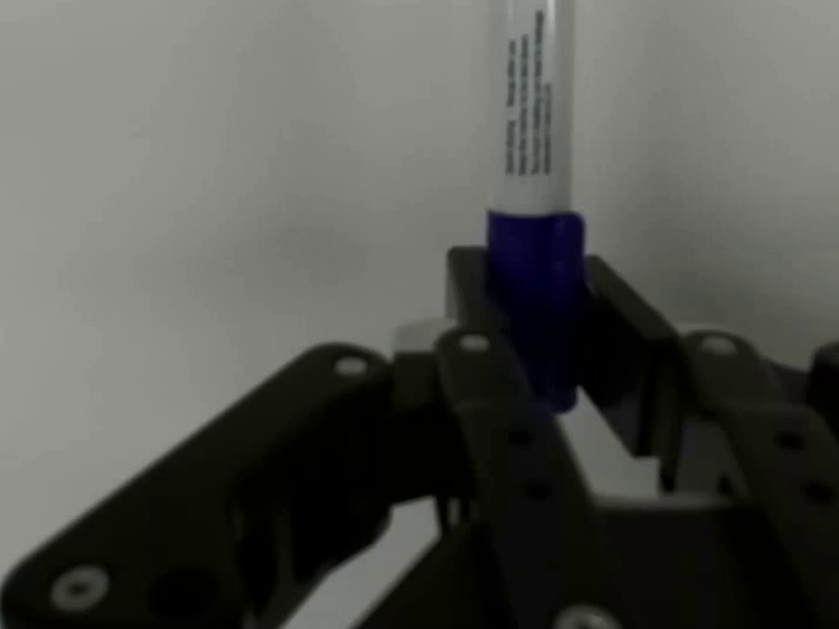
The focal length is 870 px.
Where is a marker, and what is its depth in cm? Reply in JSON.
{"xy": [536, 231], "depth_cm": 15.5}
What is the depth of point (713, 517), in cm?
9.3
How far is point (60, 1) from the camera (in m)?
0.224
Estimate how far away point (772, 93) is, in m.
0.209
